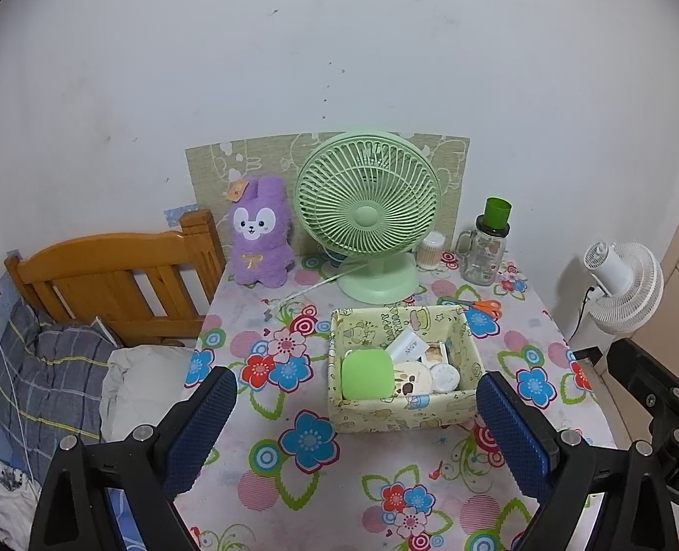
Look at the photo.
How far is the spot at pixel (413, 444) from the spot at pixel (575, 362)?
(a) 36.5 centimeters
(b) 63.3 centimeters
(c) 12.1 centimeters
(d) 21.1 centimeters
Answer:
a
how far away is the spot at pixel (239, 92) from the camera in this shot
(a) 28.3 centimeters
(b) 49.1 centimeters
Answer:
b
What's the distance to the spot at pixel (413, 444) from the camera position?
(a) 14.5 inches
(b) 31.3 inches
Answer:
a
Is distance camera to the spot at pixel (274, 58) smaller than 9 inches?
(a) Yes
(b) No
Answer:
b
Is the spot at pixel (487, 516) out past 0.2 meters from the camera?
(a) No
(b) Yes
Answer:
b
